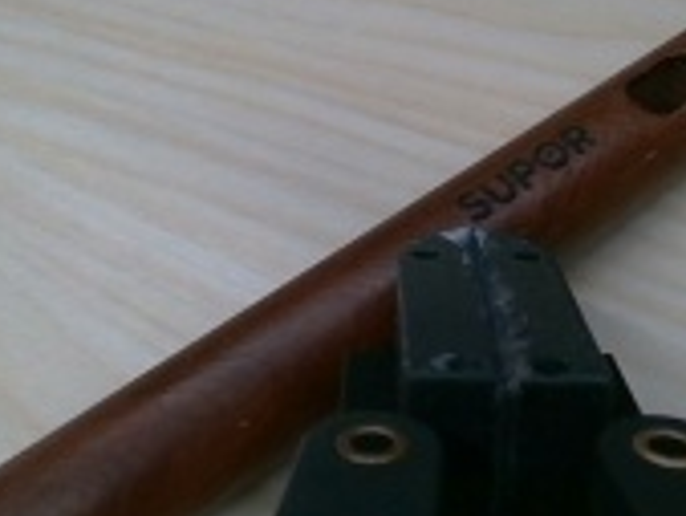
Input: From this vantage point, how far off is the handle at <294, 339>? Reply in plain English.
Output: From the viewpoint of this photo, the handle at <294, 339> is 9.2 cm away.
Input: Estimate depth: the spot at <659, 331>. Reply in plain English.
Output: The depth of the spot at <659, 331> is 11.9 cm.
Input: Depth comparison between the spot at <391, 347> and the spot at <407, 46>: which is farther? Reply in plain English.
Output: In this photo, of the spot at <391, 347> and the spot at <407, 46>, the more distant one is the spot at <407, 46>.
Input: Could you estimate how far the spot at <38, 258> is from the camera? Reply in plain English.
Output: The scene depth at the spot at <38, 258> is 13.4 cm.
Input: Which lies at a shorter distance from the camera: the spot at <213, 127> or the spot at <606, 310>? Reply in plain English.
Output: Comparing how far the spot at <213, 127> and the spot at <606, 310> are from the camera, the nearer is the spot at <606, 310>.
Input: Tell me if the spot at <2, 18> is nearer to the camera than 6.9 cm.
Output: no
Input: I want to know how far the spot at <407, 46> is from the spot at <606, 310>. Reply in plain English.
Output: The estimated distance from the spot at <606, 310> to the spot at <407, 46> is 5.9 cm.
Input: how far away is the spot at <38, 258> from the handle at <294, 339>
Reply in plain English.
Output: Going straight from the handle at <294, 339> to the spot at <38, 258> covers 5.9 cm.
